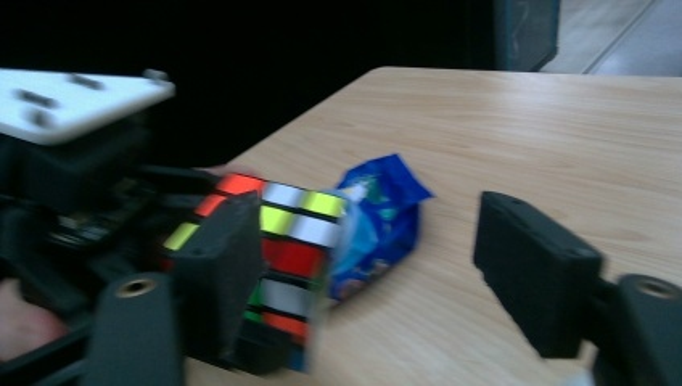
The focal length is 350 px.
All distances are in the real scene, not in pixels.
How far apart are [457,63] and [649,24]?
4.700 ft

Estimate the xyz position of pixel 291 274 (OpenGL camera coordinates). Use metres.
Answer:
(-0.017, -0.029, -0.128)

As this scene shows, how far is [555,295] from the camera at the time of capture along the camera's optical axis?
0.216 ft

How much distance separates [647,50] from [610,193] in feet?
6.674

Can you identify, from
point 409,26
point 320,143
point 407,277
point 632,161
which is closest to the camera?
point 407,277

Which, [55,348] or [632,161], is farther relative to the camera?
[632,161]

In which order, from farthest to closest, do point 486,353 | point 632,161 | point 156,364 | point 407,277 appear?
point 632,161, point 407,277, point 486,353, point 156,364

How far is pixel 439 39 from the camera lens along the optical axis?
1.296m

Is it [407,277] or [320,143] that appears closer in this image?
[407,277]

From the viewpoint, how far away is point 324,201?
15.8cm

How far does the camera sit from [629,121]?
334 millimetres

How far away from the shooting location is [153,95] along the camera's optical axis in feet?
0.482

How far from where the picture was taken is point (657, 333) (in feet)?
0.169

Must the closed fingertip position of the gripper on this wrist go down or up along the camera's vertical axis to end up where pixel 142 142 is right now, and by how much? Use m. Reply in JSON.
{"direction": "up", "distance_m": 0.031}

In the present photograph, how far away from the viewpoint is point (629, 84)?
0.382m

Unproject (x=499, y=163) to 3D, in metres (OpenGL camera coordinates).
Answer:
(0.158, 0.030, -0.343)

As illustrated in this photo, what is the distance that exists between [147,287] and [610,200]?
32.1 cm

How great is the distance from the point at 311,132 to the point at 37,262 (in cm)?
40.9

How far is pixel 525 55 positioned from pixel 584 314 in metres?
1.861

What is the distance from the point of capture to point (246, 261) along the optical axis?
0.081 meters

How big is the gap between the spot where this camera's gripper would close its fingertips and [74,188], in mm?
108

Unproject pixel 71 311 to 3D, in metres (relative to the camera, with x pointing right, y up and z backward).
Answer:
(-0.100, -0.044, -0.129)

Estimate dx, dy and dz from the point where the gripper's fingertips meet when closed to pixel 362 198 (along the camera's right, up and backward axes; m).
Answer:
(0.013, 0.004, -0.209)

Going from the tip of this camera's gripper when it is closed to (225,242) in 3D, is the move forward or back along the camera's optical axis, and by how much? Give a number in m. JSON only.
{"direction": "back", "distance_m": 0.042}

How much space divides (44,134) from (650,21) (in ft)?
8.965

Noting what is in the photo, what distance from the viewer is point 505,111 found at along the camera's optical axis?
41.1cm

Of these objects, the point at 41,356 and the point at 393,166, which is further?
the point at 393,166
